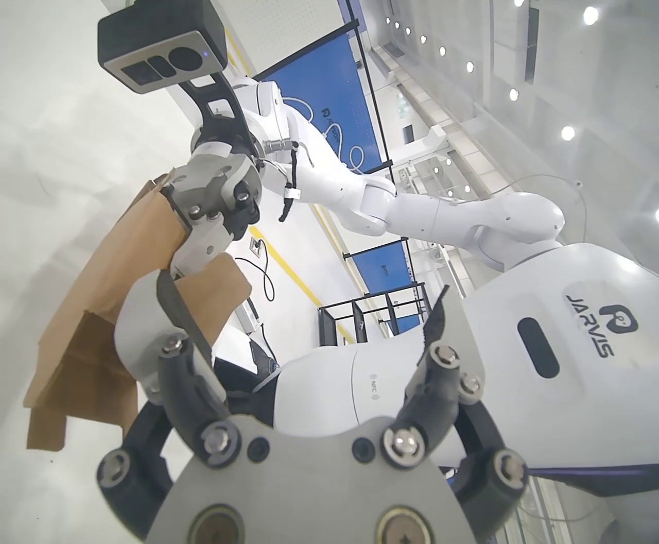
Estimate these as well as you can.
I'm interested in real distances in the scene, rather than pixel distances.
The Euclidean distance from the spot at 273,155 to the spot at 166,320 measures 233 millimeters.
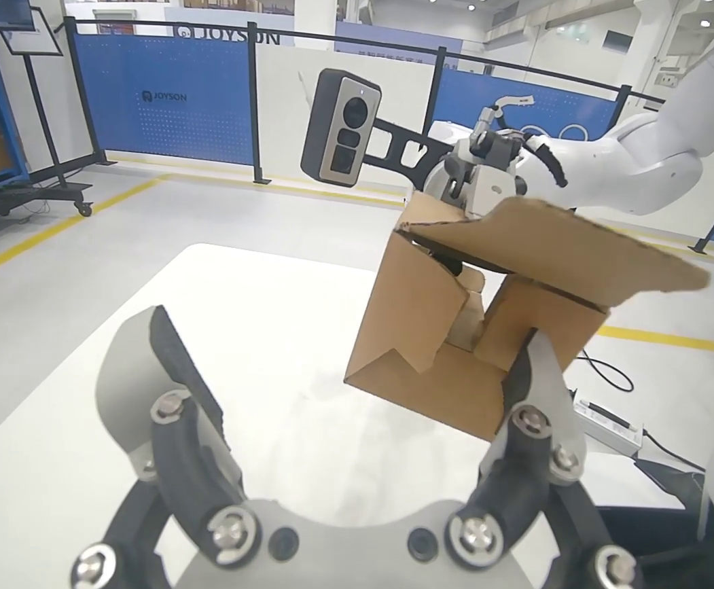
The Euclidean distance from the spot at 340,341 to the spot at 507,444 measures 419 millimeters.
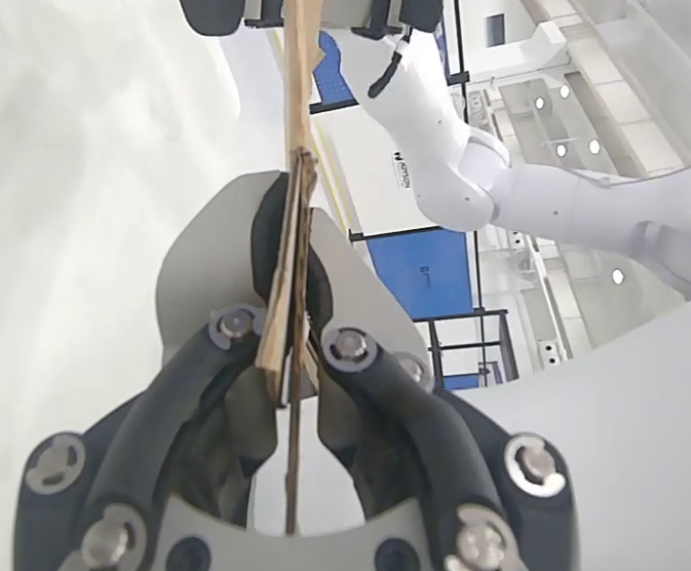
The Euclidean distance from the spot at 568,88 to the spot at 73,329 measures 6510 millimeters.
